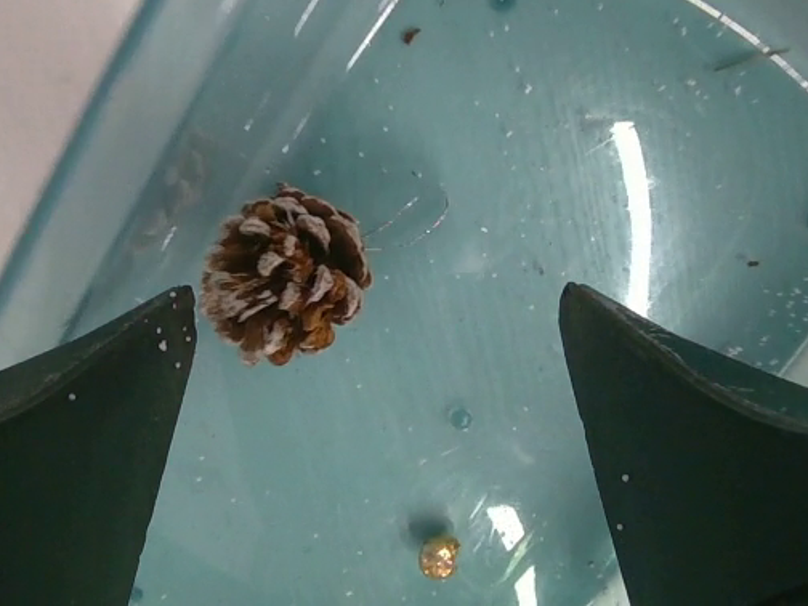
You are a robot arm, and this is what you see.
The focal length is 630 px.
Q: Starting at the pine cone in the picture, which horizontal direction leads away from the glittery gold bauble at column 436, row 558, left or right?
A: left
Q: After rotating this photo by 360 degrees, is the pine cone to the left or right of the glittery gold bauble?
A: left
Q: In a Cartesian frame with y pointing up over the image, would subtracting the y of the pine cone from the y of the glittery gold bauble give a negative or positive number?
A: negative
